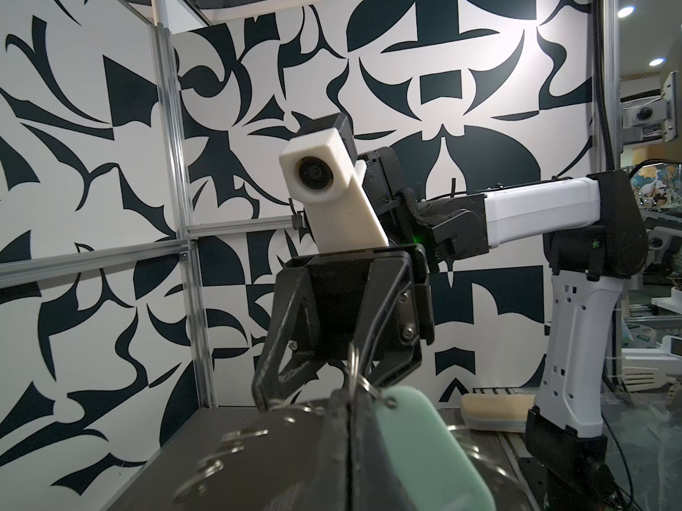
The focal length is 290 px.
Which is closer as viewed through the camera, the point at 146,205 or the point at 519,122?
the point at 519,122

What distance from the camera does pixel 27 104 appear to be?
46.1 cm

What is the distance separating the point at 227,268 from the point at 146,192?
0.832ft

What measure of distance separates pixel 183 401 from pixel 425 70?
98.4 cm

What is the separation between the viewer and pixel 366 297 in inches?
5.96

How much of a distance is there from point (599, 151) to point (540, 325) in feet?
1.25

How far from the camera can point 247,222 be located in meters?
0.74

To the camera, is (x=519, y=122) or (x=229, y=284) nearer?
(x=519, y=122)

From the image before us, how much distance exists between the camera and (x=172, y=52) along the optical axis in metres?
0.74

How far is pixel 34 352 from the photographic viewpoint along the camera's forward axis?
47.0 centimetres

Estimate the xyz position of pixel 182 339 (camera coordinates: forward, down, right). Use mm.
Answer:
(778, 207, -422)

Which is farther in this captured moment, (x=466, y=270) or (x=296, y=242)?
(x=296, y=242)

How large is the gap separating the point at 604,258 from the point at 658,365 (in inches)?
22.18

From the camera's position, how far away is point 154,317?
0.70m

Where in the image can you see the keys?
[427, 446]

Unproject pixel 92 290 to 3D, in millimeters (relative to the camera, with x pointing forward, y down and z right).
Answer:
(557, 61, -473)

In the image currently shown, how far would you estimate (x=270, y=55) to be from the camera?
70.0 cm

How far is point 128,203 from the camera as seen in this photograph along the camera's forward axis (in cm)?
63.4
